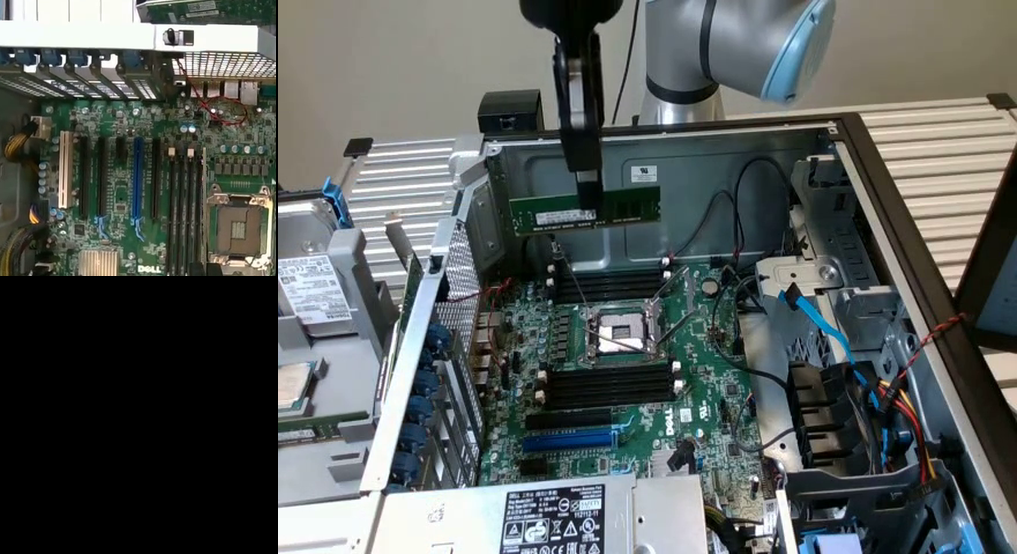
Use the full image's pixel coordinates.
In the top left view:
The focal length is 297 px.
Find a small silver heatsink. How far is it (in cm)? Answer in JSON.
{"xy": [97, 268], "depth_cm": 33.7}
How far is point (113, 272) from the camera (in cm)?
33.9
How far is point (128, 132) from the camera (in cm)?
33.8
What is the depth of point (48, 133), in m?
0.334
